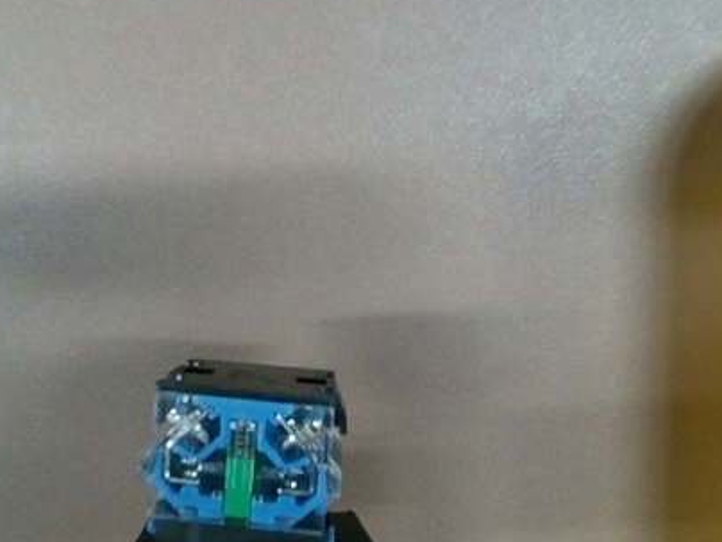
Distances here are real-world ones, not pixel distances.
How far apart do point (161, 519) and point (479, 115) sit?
4.86 inches

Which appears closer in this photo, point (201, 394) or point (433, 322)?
point (201, 394)

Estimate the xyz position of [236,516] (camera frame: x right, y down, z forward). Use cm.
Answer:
(-2.2, 4.3, 11.9)

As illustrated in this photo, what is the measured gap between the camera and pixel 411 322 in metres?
0.190

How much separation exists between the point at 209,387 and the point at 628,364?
0.121 m

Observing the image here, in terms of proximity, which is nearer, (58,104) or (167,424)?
(167,424)

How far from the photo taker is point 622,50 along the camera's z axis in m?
0.179

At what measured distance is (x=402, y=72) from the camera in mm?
180

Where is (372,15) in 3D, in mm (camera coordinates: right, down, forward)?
(3, -65, 177)

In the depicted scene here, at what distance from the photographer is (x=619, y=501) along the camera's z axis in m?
0.198

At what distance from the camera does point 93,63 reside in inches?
6.99

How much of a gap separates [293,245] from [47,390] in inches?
3.27

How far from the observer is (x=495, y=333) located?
19.0cm

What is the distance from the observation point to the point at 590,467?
19.6cm

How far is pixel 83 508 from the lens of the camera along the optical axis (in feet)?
0.645

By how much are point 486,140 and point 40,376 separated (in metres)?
0.140

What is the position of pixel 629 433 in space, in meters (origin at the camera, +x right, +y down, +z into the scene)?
(0.073, 0.045, 0.195)

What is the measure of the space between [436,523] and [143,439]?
8.8 cm

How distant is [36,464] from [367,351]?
0.103 metres

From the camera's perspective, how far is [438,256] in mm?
187
